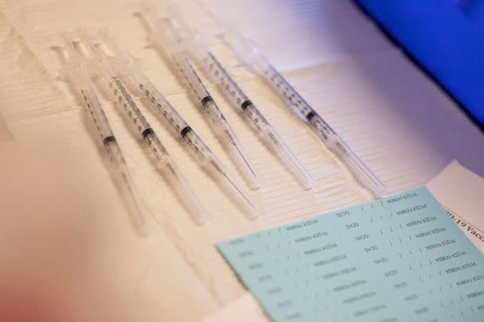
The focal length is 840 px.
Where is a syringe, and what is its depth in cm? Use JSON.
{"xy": [104, 133], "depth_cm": 48.8}
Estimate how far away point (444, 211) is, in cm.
49.6
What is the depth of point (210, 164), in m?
0.487
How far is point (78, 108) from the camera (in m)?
0.507
